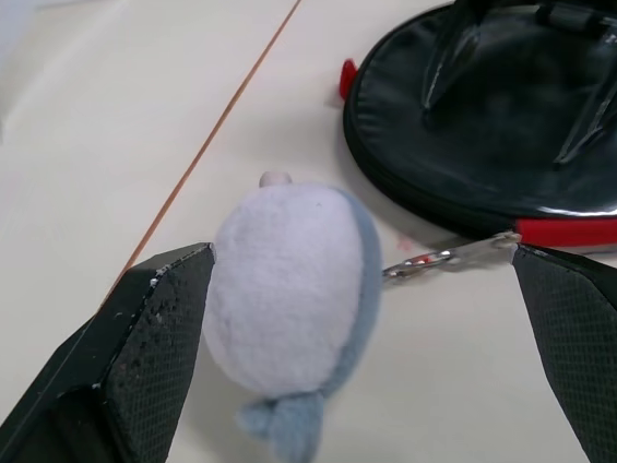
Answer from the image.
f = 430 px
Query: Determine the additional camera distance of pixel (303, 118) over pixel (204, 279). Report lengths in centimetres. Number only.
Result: 17.5
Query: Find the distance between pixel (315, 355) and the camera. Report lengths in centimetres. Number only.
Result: 13.5
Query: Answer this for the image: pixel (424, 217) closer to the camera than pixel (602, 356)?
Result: no
